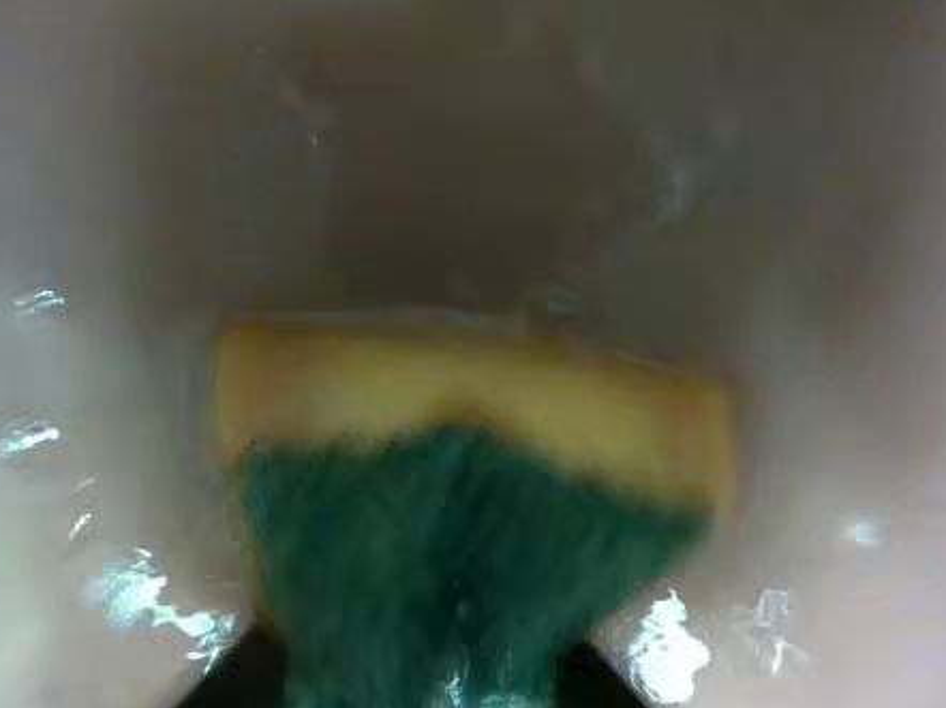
- in-plane offset from the gripper's centerline to the yellow-and-green sponge seen at column 465, row 531: 6 millimetres right; 22 millimetres up
- the yellow-and-green sponge seen at column 465, row 531 observed depth: 78 millimetres
